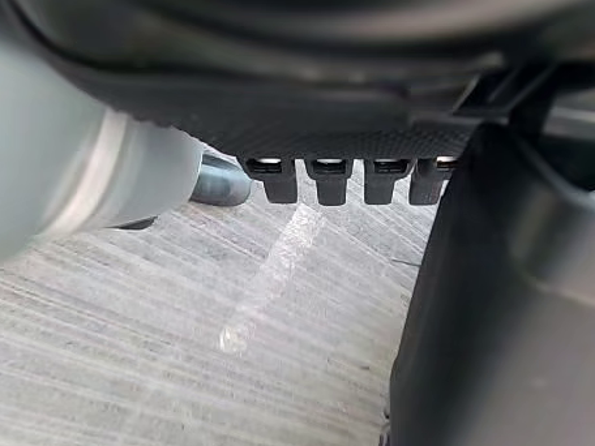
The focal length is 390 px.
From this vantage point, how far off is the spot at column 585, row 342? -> 0.042 m.
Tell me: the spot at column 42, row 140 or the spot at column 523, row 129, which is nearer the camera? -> The spot at column 523, row 129.
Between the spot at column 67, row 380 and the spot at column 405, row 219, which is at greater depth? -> The spot at column 405, row 219.
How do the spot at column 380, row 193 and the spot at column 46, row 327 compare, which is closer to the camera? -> The spot at column 380, row 193.
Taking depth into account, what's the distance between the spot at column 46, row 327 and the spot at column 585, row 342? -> 0.737 m.
